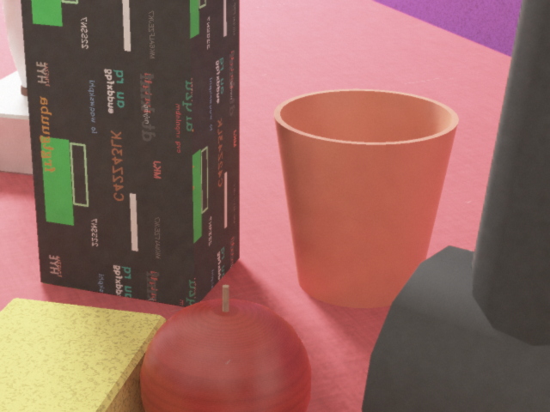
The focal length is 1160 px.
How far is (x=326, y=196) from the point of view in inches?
21.63

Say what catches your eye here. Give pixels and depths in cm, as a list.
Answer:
- cup [362,189]: 54.1 cm

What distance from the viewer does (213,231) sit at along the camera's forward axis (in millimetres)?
583

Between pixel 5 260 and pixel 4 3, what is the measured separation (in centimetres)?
21.0

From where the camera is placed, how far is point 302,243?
0.575 m

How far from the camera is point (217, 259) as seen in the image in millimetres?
595

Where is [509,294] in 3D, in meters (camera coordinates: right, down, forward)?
(0.052, 0.020, 0.256)

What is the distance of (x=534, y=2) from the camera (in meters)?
0.252

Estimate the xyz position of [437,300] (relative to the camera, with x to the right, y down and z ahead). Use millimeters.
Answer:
(38, 22, 269)

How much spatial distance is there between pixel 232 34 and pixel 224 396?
218 mm

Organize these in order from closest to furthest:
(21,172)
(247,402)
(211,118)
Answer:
(247,402) → (211,118) → (21,172)

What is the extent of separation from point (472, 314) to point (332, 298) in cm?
31.5

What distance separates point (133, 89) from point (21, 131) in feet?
0.699

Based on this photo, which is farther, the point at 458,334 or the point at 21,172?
the point at 21,172

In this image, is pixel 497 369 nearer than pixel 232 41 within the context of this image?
Yes

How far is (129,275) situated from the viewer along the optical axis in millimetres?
578

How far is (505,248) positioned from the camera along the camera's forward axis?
0.842 feet

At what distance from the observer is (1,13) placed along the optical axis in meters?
1.174
